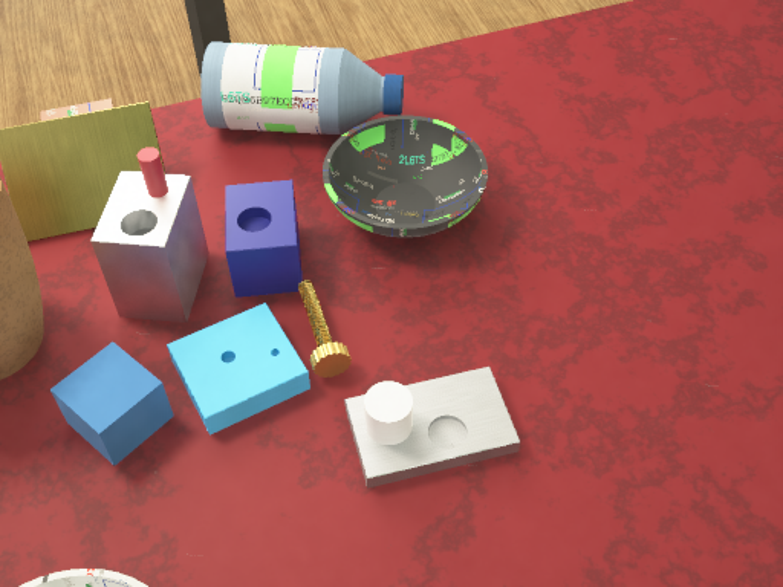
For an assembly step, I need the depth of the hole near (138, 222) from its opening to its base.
~1.7 cm
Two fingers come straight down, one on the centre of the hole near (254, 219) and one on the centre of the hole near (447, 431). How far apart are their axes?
~18.3 cm
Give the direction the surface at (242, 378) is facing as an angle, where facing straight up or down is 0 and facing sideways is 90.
~0 degrees
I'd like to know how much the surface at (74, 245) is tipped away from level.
~0 degrees
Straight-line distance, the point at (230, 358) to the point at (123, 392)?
~7.0 cm
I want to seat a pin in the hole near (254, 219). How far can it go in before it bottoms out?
~0.9 cm
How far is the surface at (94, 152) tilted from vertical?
~44 degrees
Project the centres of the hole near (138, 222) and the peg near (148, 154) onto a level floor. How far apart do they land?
~2.8 cm
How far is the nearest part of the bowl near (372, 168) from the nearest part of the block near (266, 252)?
~2.1 cm
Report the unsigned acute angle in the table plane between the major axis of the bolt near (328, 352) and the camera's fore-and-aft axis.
~17 degrees
